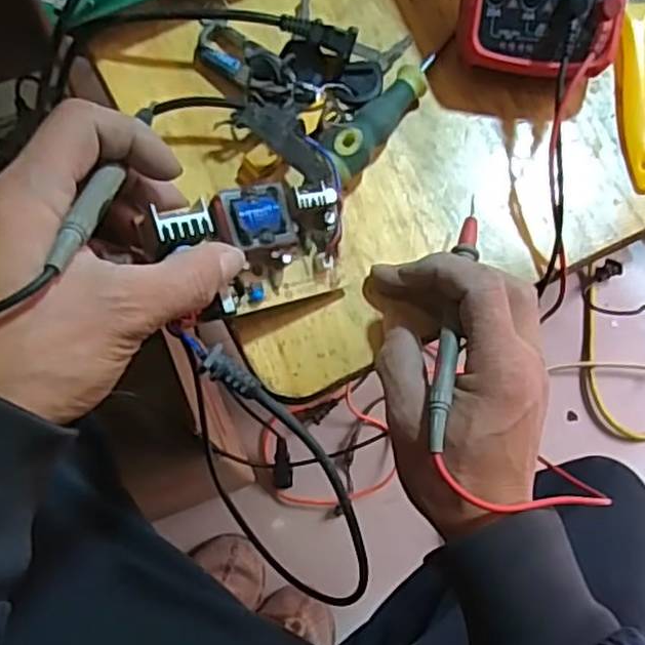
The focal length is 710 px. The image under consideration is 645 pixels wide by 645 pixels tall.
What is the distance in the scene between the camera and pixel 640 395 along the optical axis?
36.13 inches

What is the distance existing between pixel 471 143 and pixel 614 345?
0.619 m

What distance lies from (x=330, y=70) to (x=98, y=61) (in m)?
0.128

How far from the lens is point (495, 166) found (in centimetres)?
41.5

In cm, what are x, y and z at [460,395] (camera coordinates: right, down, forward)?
(6.5, 3.5, 32.5)

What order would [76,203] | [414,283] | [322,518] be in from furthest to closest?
[322,518]
[414,283]
[76,203]

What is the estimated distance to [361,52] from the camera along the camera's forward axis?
0.422m

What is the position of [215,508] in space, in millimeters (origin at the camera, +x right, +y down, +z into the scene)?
(-128, 230, 865)

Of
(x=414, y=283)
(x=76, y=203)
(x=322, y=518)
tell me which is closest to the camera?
(x=76, y=203)

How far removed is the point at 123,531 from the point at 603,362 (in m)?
0.707

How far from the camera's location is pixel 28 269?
0.276 meters

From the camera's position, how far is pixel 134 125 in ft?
1.023

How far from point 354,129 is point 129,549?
27.2 cm

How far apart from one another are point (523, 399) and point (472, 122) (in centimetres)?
18.2

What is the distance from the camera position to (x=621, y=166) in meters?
0.415

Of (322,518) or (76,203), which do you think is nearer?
(76,203)

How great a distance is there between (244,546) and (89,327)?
2.054 ft

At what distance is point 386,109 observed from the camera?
402 millimetres

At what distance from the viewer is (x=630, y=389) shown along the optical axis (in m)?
0.921

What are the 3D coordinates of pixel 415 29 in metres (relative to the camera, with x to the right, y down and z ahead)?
(0.056, -0.168, 0.437)

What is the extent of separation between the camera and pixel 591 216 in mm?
406

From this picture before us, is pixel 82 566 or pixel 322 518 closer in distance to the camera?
pixel 82 566
